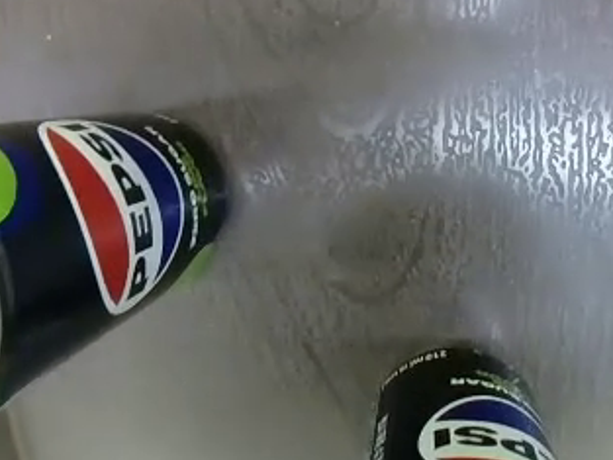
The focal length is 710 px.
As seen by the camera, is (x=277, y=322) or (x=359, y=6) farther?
(x=277, y=322)

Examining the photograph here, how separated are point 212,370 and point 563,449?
117mm

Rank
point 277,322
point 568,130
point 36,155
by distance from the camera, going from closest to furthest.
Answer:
point 36,155
point 568,130
point 277,322

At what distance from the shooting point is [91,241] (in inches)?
5.06

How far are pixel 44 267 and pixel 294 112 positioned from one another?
10.7 cm

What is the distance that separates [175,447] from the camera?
0.232 meters

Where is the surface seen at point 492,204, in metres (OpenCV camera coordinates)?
(0.053, -0.008, 0.200)

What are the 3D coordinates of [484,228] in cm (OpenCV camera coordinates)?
(5.1, -0.1, 20.2)

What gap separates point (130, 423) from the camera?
233mm

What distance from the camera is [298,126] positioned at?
205mm

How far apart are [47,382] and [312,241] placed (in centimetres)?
10.8

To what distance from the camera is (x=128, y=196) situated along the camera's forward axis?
0.145 metres

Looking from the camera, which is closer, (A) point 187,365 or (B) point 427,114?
(B) point 427,114

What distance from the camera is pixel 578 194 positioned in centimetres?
19.6

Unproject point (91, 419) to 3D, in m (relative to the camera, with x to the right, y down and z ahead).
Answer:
(-0.077, 0.064, 0.236)

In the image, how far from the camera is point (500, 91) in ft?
0.637

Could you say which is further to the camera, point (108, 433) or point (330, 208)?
point (108, 433)

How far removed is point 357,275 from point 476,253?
3.6cm

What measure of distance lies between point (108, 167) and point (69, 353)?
0.039m

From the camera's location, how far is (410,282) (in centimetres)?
20.8

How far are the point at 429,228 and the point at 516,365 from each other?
0.050 metres

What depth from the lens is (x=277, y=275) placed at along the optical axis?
8.45 inches

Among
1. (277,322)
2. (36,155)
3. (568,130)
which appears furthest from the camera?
(277,322)
